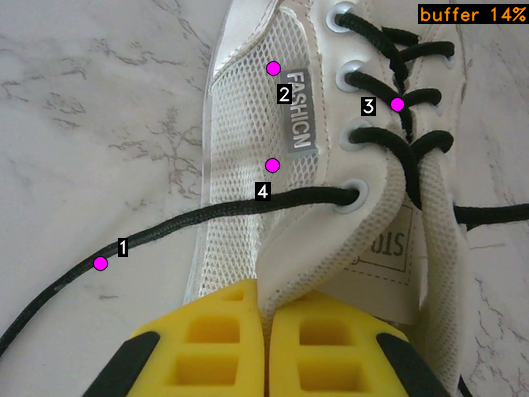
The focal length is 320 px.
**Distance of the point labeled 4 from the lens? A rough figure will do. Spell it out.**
Eleven centimetres.

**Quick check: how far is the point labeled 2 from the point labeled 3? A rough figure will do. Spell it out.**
Five centimetres.

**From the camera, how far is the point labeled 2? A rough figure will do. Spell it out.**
Eleven centimetres.

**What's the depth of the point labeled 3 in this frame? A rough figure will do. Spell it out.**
Eight centimetres.

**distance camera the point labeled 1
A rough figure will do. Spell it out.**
Thirteen centimetres.

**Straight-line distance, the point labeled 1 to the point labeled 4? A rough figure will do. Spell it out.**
Eight centimetres.

